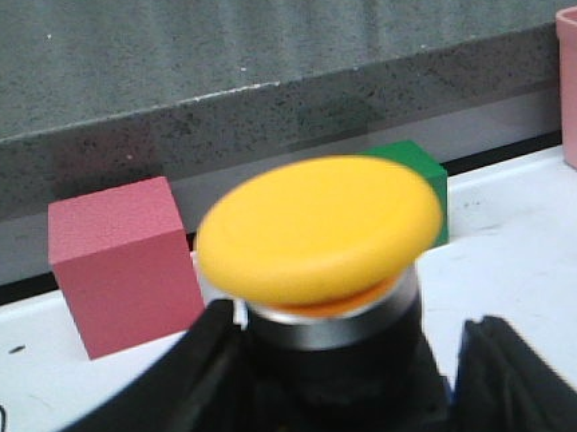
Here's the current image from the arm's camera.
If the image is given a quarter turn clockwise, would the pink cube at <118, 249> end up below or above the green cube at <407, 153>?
Above

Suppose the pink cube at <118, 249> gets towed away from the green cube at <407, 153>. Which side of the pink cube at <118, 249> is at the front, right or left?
Left

